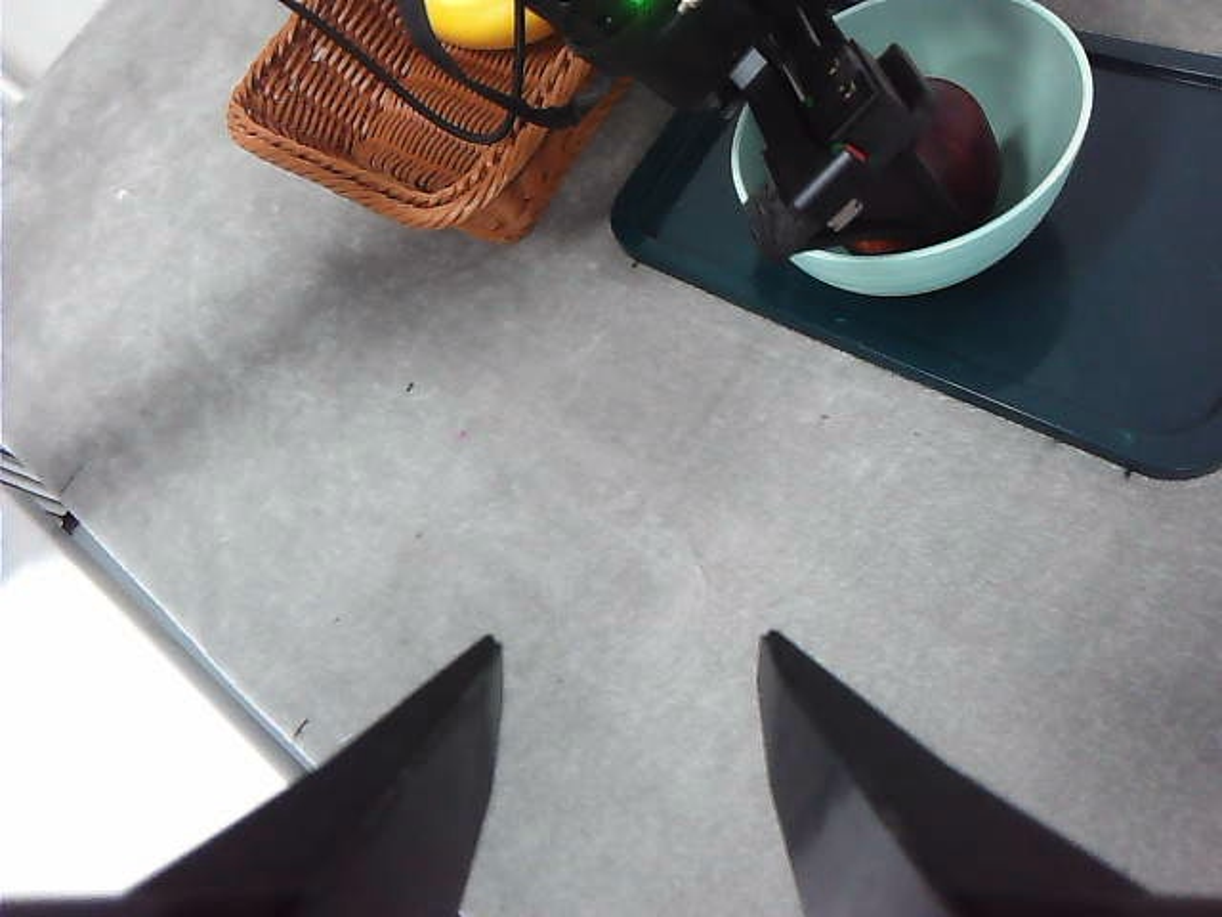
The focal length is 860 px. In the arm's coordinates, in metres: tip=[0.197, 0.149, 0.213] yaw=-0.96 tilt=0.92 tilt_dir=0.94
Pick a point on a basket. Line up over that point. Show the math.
Basket: at (312, 113)
Spot straight below the gripper: (848, 800)
Error right in the image ≈ -0.236 m
Error up in the image ≈ 0.346 m
Image right, in the arm's axes = (cos(yaw), sin(yaw)) = (cos(-0.96), sin(-0.96)) = (0.574, -0.819)
Image up, in the arm's axes = (-sin(yaw), cos(yaw)) = (0.819, 0.574)
Move = error right × image right + error up × image up = -0.236 × (0.574, -0.819) + 0.346 × (0.819, 0.574) = (0.148, 0.392) m
Goal = tip + move = (0.197, 0.149) + (0.148, 0.392) = (0.345, 0.541) m
Length of the move = √(0.148² + 0.392²) = 0.419 m
Lined up before the move (within 0.02 m)? 0.419 ≥ 0.02, so no
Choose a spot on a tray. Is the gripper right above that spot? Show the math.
Tray: at (1089, 339)
Spot straight below the gripper: (848, 800)
Error right in the image ≈ 0.102 m
Error up in the image ≈ 0.149 m
Image right, in the arm's axes = (cos(yaw), sin(yaw)) = (cos(-0.96), sin(-0.96)) = (0.574, -0.819)
Image up, in the arm's axes = (-sin(yaw), cos(yaw)) = (0.819, 0.574)
Move = error right × image right + error up × image up = 0.102 × (0.574, -0.819) + 0.149 × (0.819, 0.574) = (0.181, 0.002) m
Goal = tip + move = (0.197, 0.149) + (0.181, 0.002) = (0.378, 0.151) m
Length of the move = √(0.181² + 0.002²) = 0.181 m
Lined up (within 0.02 m)? 0.181 ≥ 0.02, so no
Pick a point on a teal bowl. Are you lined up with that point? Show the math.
Teal bowl: at (1024, 65)
Spot straight below the gripper: (848, 800)
Error right in the image ≈ 0.097 m
Error up in the image ≈ 0.237 m
Image right, in the arm's axes = (cos(yaw), sin(yaw)) = (cos(-0.96), sin(-0.96)) = (0.574, -0.819)
Image up, in the arm's axes = (-sin(yaw), cos(yaw)) = (0.819, 0.574)
Move = error right × image right + error up × image up = 0.097 × (0.574, -0.819) + 0.237 × (0.819, 0.574) = (0.250, 0.057) m
Goal = tip + move = (0.197, 0.149) + (0.250, 0.057) = (0.447, 0.206) m
Length of the move = √(0.250² + 0.057²) = 0.256 m
Lined up (within 0.02 m)? 0.256 ≥ 0.02, so no
